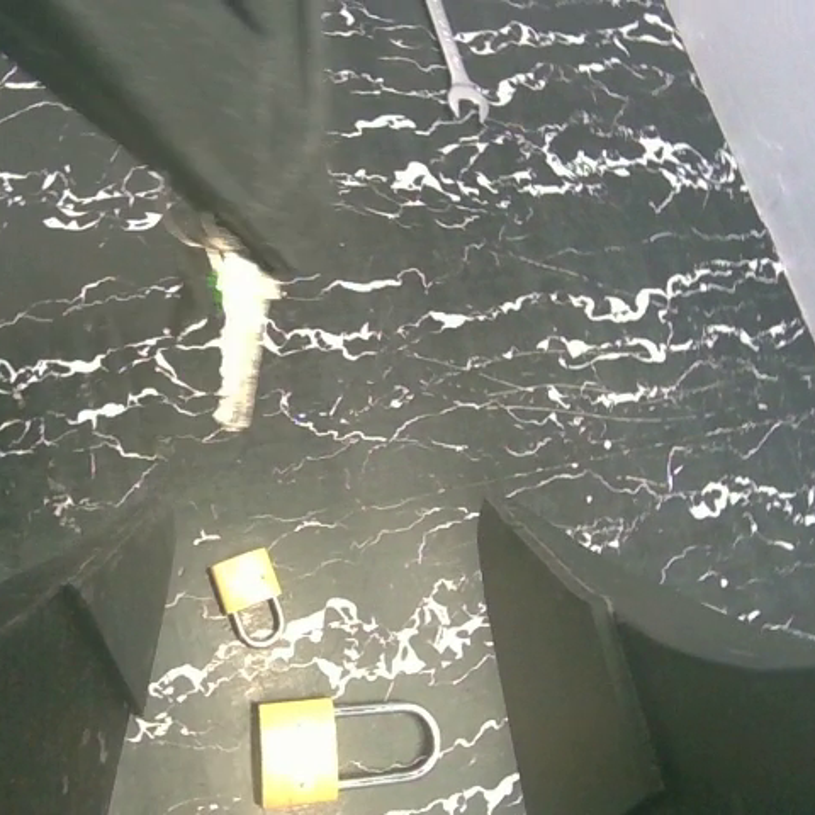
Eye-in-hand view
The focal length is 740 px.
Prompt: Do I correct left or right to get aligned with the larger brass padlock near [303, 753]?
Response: left

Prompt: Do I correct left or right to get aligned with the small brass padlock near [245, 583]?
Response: left

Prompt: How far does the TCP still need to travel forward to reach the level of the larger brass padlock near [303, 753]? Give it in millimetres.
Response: 42 millimetres

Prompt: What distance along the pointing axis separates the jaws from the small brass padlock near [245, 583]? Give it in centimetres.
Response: 13.0 centimetres

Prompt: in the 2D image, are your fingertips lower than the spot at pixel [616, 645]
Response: no

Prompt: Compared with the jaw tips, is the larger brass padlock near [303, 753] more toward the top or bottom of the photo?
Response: bottom

